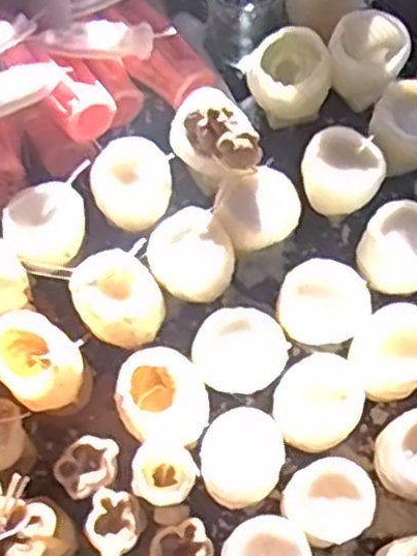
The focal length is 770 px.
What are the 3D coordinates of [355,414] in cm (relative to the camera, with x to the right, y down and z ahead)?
(11.1, 10.4, 57.2)

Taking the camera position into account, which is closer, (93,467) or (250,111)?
(93,467)

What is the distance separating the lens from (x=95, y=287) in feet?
2.046

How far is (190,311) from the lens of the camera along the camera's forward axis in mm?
689

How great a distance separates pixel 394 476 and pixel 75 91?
413mm

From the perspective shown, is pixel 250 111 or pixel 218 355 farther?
pixel 250 111

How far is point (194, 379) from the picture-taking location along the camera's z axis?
2.015ft

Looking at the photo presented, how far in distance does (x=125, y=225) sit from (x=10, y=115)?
0.137 m

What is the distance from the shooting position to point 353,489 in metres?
0.536

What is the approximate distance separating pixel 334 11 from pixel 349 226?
20.4 cm

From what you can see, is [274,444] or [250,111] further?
[250,111]

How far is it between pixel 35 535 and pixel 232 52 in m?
0.496

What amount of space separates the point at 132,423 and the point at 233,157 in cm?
23.6

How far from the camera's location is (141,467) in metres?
0.556

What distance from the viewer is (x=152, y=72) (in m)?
0.759

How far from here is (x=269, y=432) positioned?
56.8 centimetres

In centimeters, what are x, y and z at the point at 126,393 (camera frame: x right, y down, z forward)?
(-6.4, 9.1, 59.6)

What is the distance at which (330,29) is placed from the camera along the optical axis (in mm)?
751

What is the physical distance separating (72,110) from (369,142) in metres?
0.255

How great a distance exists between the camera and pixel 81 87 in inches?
26.84

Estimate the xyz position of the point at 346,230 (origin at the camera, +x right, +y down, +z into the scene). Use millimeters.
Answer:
(128, -43, 718)
